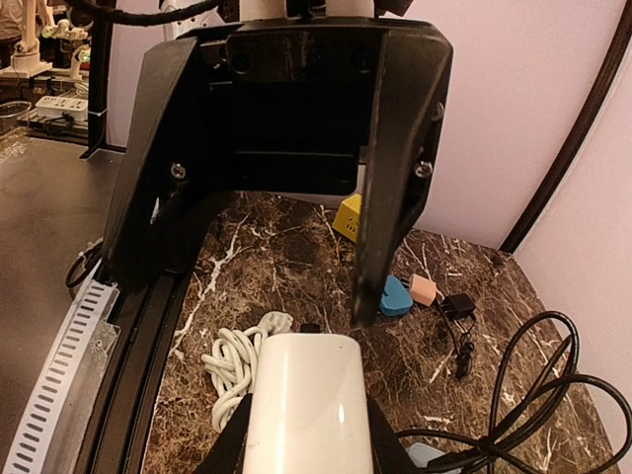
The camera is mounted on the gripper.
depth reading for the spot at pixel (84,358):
28.4 centimeters.
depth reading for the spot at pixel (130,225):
7.2 centimeters.
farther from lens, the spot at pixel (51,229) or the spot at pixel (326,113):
The spot at pixel (51,229).
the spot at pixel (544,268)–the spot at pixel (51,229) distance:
97.7 centimeters.
